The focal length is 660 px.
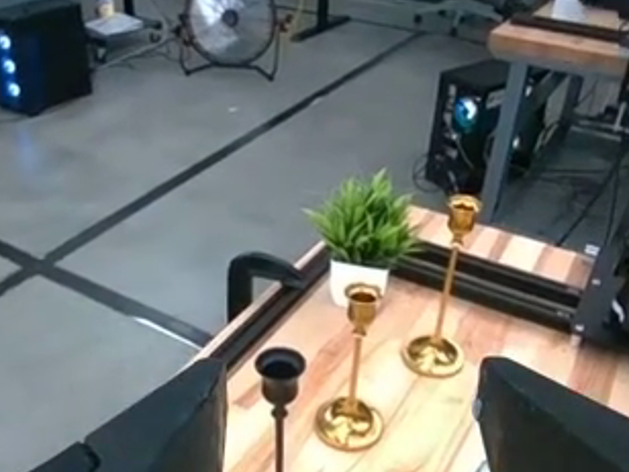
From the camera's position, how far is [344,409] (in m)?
0.669

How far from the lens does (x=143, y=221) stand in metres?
2.801

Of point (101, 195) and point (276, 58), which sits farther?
point (276, 58)

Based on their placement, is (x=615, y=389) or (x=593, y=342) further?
(x=593, y=342)

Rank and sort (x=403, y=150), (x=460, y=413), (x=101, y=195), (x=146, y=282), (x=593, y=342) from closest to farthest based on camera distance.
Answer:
(x=460, y=413) → (x=593, y=342) → (x=146, y=282) → (x=101, y=195) → (x=403, y=150)

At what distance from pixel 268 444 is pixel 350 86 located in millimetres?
4007

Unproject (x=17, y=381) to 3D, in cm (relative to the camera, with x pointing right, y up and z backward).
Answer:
(-89.2, -43.5, -192.8)

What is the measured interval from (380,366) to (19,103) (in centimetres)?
358.3

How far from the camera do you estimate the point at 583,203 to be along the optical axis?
9.547ft

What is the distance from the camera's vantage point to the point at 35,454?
169.0cm

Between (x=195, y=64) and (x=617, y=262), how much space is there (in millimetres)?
4367

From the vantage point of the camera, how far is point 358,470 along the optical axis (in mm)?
621

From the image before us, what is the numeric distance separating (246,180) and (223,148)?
413 mm

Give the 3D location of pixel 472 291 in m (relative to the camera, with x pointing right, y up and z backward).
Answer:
(0.206, -0.073, -0.868)

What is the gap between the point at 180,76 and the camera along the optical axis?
14.742 feet

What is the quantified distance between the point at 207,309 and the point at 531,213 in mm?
1432

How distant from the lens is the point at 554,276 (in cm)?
91.8

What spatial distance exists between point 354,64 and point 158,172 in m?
2.225

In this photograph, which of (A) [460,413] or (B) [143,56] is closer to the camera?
(A) [460,413]

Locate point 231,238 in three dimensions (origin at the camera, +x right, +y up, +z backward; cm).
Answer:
(-34.1, -1.1, -271.4)

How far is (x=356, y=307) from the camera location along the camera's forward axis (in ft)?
1.915

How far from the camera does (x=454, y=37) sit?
554.3cm

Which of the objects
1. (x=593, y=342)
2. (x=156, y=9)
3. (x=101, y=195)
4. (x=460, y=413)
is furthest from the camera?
(x=156, y=9)
